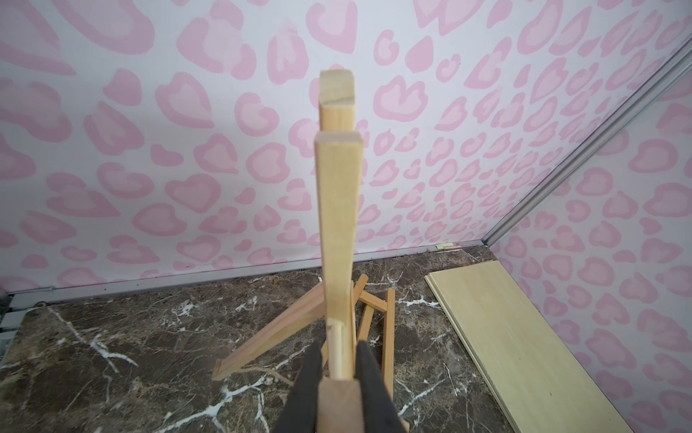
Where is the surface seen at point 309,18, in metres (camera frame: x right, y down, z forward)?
(-0.033, -0.209, 0.274)

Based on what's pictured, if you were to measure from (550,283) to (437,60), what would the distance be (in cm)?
74.6

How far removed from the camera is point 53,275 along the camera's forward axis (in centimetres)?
39.5

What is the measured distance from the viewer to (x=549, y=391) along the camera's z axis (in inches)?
21.13

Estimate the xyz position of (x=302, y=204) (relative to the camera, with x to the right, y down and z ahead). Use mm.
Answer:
(-70, -21, 469)

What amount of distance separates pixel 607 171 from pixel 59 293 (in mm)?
1195

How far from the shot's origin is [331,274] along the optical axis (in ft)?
0.25

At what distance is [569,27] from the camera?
0.39 m

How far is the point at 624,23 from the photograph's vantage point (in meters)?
0.42

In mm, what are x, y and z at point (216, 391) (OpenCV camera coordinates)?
(-188, 255, 375)

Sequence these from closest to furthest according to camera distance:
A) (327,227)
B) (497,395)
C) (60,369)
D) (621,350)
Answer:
(327,227)
(60,369)
(497,395)
(621,350)

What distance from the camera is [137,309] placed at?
16.28 inches

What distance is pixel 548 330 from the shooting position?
65.0 cm

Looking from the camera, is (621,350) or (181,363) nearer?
(181,363)

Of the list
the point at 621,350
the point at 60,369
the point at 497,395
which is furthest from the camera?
the point at 621,350

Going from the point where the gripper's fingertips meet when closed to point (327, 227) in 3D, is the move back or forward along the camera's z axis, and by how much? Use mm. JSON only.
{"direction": "back", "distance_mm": 30}

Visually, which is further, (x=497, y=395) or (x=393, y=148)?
(x=497, y=395)

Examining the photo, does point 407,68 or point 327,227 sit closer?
point 327,227

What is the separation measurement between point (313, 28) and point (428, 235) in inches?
23.39

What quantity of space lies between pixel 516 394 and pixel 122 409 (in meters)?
0.70

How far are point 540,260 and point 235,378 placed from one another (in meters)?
0.89

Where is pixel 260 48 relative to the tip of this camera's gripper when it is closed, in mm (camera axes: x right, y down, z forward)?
(-89, -231, 183)

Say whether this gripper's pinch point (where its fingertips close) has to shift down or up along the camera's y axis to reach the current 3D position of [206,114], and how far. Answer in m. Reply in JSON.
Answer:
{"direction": "up", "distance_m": 0.171}

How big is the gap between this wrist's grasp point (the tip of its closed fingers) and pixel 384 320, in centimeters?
45.8

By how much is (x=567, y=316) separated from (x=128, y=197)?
107.5cm

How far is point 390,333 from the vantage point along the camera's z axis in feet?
1.61

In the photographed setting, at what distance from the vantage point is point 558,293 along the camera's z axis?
0.72 meters
